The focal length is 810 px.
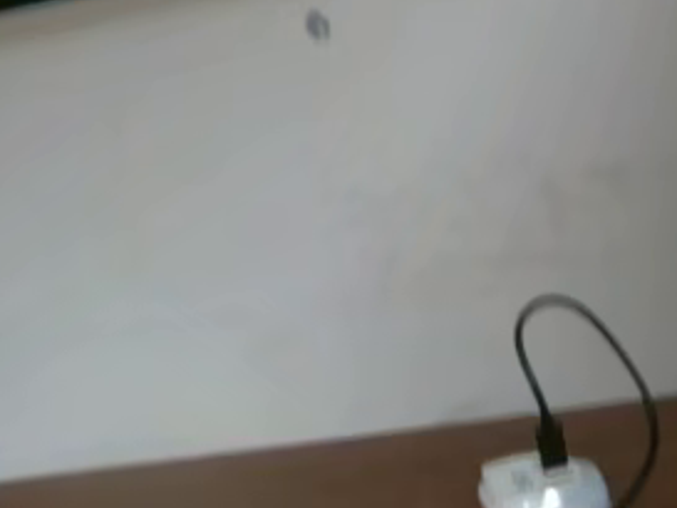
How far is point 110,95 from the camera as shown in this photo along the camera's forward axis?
0.612 m

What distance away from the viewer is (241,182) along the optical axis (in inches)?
24.59

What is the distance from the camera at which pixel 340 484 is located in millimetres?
605

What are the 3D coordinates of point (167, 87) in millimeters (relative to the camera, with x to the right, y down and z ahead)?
(-131, -127, 609)

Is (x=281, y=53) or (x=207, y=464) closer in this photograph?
(x=281, y=53)

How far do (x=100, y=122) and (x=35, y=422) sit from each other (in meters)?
0.269

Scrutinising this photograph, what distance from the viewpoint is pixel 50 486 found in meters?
0.680

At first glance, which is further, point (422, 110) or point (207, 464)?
point (207, 464)

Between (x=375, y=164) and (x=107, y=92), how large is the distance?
21.3 cm

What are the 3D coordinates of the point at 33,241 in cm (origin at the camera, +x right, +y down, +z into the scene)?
(-24.9, -1.0, 64.5)

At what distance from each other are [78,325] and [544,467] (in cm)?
39.1

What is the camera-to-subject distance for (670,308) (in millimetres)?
631

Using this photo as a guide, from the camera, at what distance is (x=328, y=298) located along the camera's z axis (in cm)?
64.5

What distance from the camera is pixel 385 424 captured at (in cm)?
67.1

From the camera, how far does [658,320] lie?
2.082 feet

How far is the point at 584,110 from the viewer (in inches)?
23.47

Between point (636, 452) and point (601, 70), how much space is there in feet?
0.899

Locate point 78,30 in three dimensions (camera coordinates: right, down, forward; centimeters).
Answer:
(-19.8, -17.0, 60.1)

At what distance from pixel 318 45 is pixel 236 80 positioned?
0.067 meters

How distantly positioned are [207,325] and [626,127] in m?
0.357

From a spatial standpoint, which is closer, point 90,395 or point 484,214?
point 484,214
